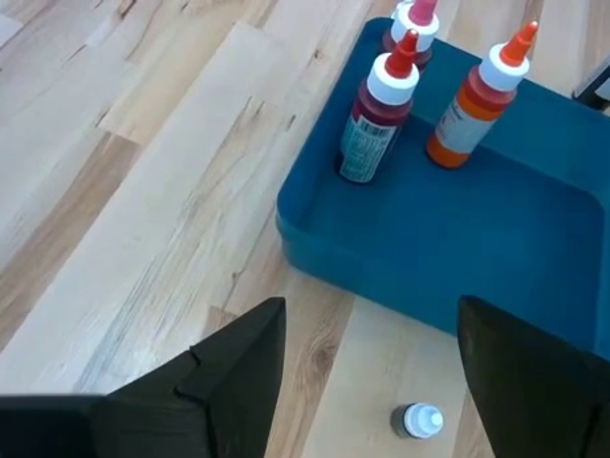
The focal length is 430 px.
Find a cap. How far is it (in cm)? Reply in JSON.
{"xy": [419, 421], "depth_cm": 22.8}
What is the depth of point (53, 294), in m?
0.25
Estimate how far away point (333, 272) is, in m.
0.27
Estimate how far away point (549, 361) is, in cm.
6.9
